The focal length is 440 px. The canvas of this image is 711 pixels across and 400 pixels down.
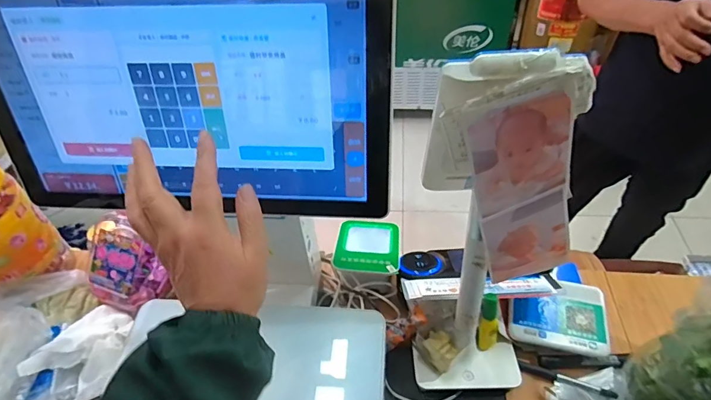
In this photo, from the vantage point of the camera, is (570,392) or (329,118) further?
(570,392)

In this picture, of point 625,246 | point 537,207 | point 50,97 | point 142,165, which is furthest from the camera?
point 625,246

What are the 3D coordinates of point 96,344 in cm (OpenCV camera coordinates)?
(-38.5, 21.4, 63.8)

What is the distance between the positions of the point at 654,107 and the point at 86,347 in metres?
1.284

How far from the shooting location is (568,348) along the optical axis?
634 millimetres

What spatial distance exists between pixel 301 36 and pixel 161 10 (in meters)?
0.111

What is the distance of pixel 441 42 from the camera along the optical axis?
6.807 ft

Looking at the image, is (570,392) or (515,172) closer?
(515,172)

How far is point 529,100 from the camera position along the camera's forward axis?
1.287 ft

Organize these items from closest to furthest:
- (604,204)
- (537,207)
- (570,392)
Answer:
1. (537,207)
2. (570,392)
3. (604,204)

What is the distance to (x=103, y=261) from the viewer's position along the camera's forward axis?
0.685 meters

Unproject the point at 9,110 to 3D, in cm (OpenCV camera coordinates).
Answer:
(-31.6, -8.1, 39.5)

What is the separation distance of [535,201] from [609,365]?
0.334 m

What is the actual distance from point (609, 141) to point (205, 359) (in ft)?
4.192

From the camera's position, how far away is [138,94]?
379 mm

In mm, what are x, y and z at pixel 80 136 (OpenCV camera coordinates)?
(-258, -60, 407)

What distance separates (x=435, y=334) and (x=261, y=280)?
37.0cm

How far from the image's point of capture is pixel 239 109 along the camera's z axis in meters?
0.378

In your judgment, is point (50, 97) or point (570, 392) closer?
point (50, 97)

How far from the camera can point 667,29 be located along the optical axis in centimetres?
79.9

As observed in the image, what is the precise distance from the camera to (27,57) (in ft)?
1.216

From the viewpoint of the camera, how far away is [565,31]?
6.013 ft

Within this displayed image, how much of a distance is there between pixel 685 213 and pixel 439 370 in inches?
73.01
